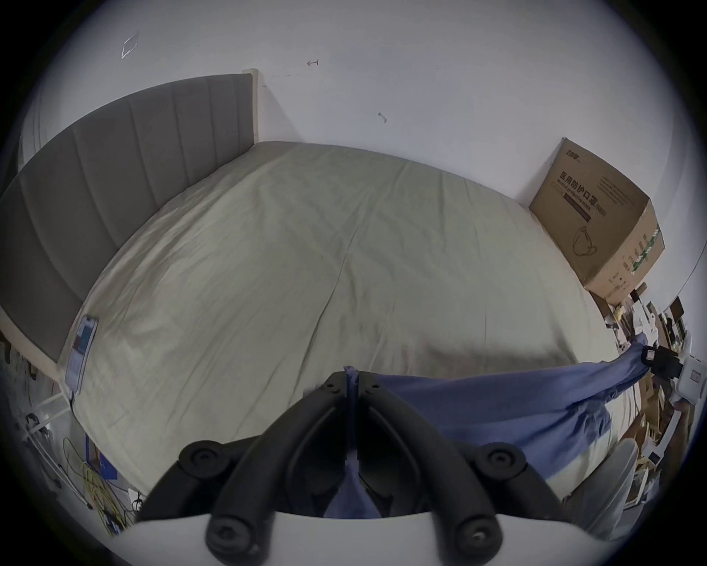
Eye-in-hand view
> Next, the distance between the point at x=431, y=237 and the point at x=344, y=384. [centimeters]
41 cm
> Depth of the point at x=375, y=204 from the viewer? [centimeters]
48 cm
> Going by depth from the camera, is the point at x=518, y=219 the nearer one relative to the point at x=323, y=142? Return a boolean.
true
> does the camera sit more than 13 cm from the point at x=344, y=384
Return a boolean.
false
